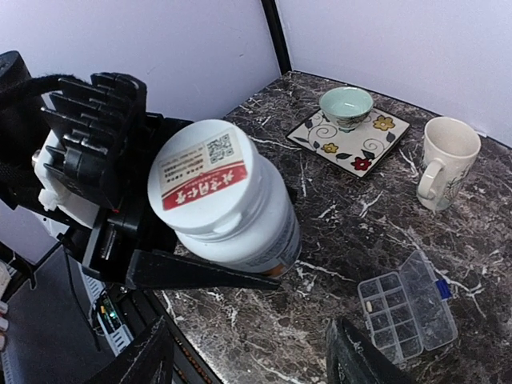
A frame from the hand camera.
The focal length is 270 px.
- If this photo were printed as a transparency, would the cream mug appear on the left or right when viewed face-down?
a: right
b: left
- b
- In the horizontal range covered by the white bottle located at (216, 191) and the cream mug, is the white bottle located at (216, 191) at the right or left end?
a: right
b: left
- b
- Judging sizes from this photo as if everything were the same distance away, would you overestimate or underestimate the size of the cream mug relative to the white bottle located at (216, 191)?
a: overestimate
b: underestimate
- b
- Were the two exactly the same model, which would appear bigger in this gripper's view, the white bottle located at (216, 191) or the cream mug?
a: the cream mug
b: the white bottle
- b
